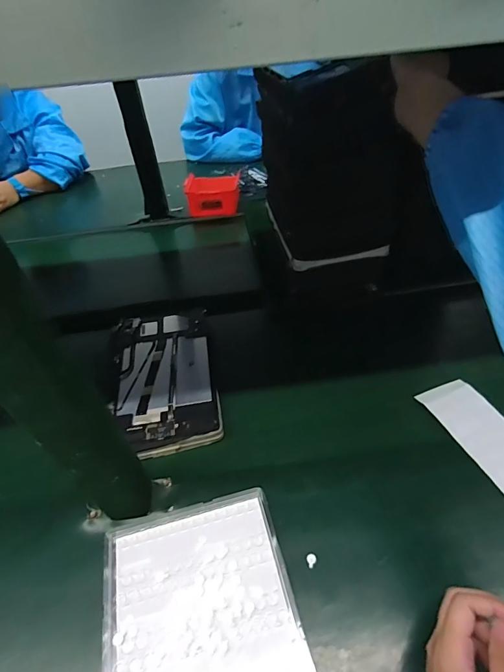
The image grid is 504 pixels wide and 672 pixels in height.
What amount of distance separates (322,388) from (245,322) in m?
0.181

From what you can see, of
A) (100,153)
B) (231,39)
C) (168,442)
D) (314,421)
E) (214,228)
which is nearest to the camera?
(231,39)

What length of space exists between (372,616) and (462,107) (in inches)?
18.47

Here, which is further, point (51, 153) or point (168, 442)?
point (51, 153)

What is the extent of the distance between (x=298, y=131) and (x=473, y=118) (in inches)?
12.42

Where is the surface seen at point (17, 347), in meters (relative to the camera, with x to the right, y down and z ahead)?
(-0.142, 0.007, 0.226)

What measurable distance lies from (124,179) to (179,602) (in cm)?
120.9

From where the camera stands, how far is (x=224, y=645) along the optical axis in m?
0.320

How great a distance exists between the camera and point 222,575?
355 mm

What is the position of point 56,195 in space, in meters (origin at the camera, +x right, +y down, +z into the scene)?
(-0.579, -0.415, 1.104)

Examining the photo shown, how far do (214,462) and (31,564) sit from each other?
0.217 m

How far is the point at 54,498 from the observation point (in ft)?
1.371

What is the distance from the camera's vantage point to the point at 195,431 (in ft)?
1.590

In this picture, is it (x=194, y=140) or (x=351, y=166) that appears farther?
(x=194, y=140)

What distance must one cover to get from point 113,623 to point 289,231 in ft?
1.791

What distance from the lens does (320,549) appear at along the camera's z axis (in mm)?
395

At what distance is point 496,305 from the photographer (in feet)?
0.879

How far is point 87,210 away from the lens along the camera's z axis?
1.175 metres

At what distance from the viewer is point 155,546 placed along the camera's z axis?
0.379 m

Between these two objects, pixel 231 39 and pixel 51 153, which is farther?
pixel 51 153

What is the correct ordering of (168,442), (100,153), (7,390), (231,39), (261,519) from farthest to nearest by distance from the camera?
(100,153)
(168,442)
(261,519)
(7,390)
(231,39)

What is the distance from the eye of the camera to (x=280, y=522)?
0.411 m

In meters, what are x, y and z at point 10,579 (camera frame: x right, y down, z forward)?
(-0.249, 0.251, 0.385)
